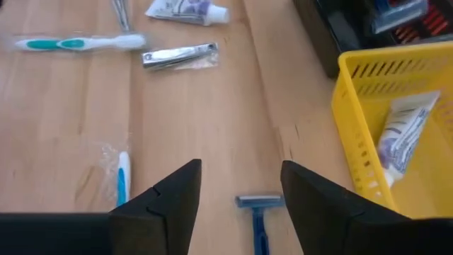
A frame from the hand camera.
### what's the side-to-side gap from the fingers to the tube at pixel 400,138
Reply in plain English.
The side-to-side move that centers the gripper on the tube at pixel 400,138 is 128 millimeters to the right.

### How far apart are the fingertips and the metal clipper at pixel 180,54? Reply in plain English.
From the end effector fingertips to the metal clipper at pixel 180,54 it is 173 millimeters.

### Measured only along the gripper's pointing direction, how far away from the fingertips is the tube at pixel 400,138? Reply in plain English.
Along the tool axis, the tube at pixel 400,138 sits beyond the tool tip by 71 millimeters.

